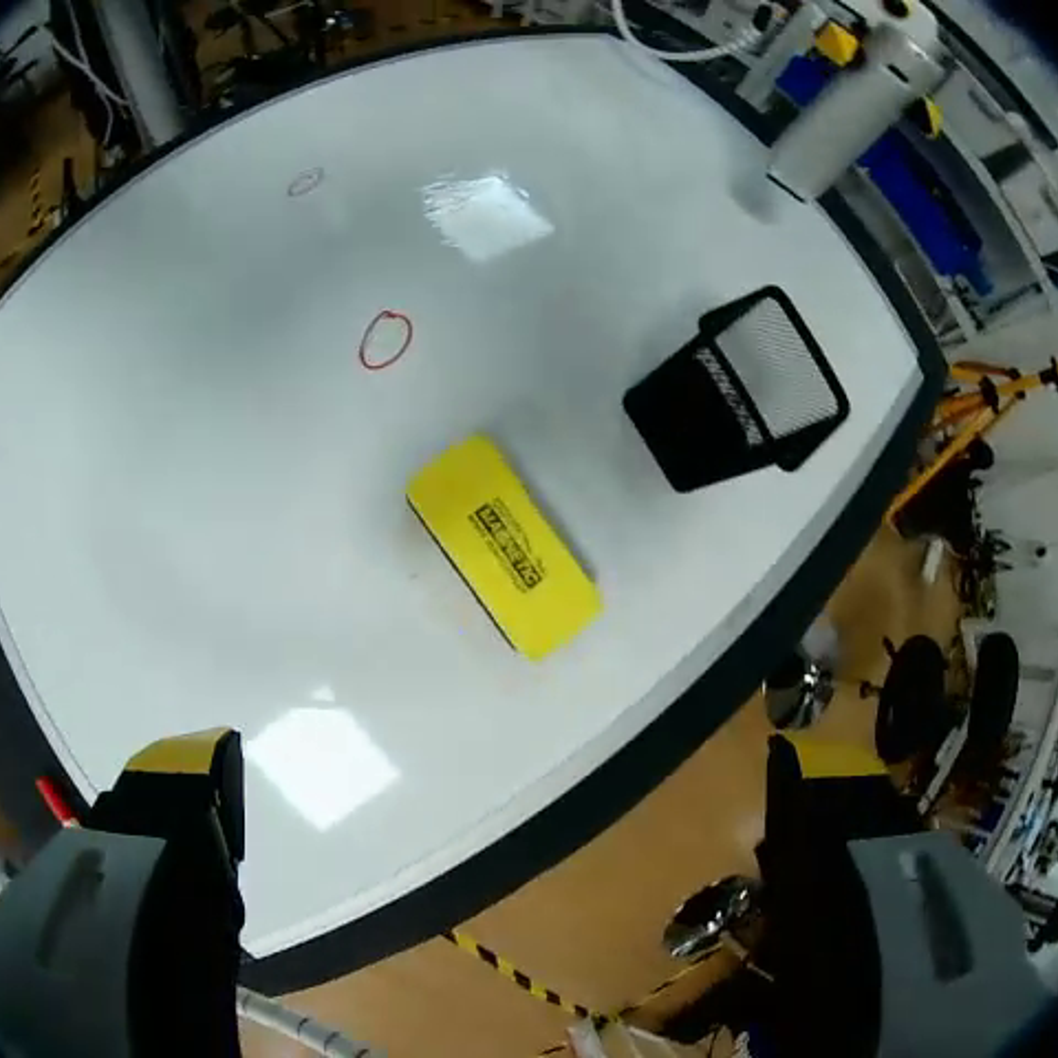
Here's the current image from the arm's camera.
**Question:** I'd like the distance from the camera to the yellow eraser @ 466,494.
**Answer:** roughly 22.1 centimetres

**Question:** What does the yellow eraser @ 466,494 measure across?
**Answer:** roughly 4.8 centimetres

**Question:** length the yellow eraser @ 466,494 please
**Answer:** roughly 10.8 centimetres

